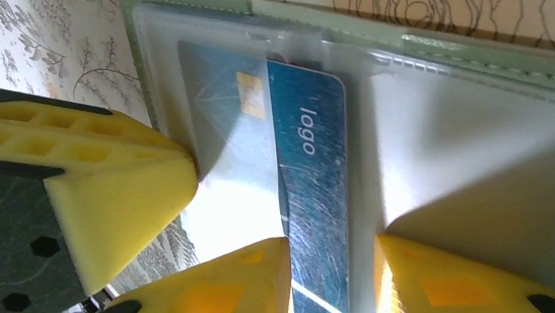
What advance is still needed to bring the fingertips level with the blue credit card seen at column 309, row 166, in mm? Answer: About 10 mm.
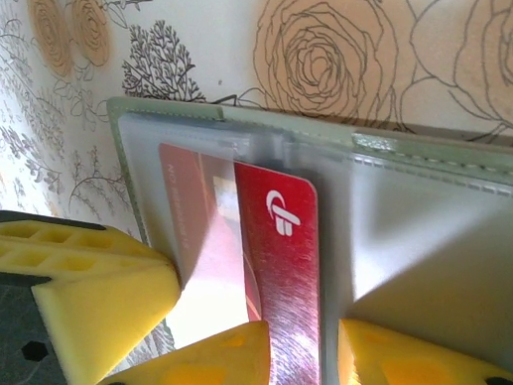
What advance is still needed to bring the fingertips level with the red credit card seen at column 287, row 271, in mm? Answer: About 8 mm.
